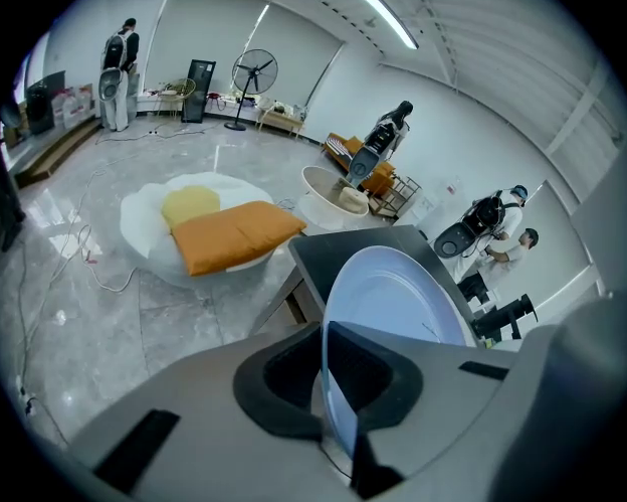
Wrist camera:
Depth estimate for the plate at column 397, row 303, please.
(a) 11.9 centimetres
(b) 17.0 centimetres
b
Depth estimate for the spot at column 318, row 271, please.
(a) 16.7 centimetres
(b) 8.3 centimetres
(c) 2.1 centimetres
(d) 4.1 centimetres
a
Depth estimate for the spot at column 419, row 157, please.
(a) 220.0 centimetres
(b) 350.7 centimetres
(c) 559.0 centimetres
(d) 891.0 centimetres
a
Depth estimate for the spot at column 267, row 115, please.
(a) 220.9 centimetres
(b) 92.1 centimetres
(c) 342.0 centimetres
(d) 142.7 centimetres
a
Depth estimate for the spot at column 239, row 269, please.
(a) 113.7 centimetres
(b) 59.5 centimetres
b
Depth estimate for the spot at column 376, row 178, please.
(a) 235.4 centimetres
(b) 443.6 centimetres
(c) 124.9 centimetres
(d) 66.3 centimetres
a
